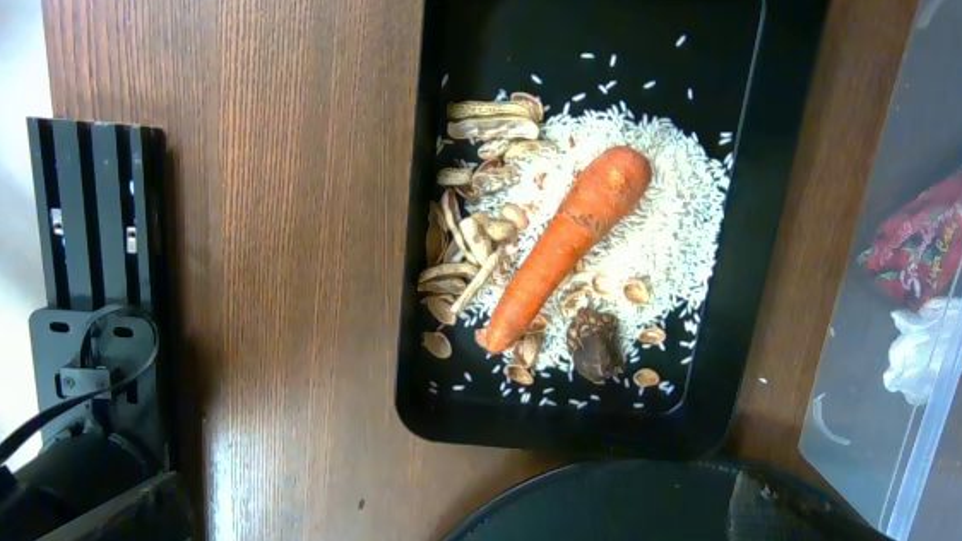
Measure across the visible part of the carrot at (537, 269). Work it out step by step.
True size ≈ 13.1 cm
Opposite edges: (480, 336), (639, 153)
Size in pixels = √((639 − 480)² + (336 − 153)²) = 242 px
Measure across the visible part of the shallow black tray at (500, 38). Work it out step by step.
True size ≈ 20.3 cm
Opposite edges: (411, 201), (775, 229)
Size in pixels = √((775 − 411)² + (229 − 201)²) = 365 px
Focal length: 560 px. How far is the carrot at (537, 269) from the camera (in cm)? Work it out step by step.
Depth = focal length × true size ÷ size in pixels = 560 × 13.1 ÷ 242 = 30.3 cm
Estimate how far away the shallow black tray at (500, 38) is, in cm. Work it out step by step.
Depth = focal length × true size ÷ size in pixels = 560 × 20.3 ÷ 365 = 31.1 cm
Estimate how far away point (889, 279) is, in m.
0.325
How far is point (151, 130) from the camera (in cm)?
29.5
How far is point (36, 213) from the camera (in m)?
0.300
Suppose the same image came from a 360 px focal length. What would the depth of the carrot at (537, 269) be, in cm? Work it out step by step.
Depth = focal length × true size ÷ size in pixels = 360 × 13.1 ÷ 242 = 19.5 cm
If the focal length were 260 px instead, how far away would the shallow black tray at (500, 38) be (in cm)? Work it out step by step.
Depth = focal length × true size ÷ size in pixels = 260 × 20.3 ÷ 365 = 14.5 cm
